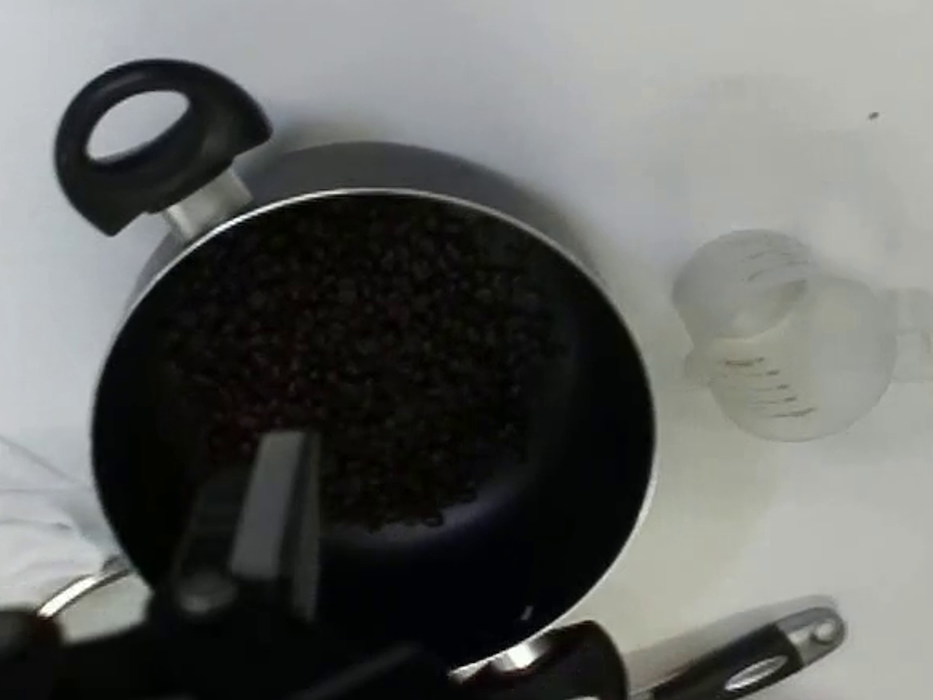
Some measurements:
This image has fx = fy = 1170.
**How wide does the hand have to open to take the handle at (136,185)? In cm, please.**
5.4

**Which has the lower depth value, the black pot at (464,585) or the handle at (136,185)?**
handle

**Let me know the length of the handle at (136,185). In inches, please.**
3.0

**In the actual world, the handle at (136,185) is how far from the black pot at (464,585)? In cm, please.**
27.6

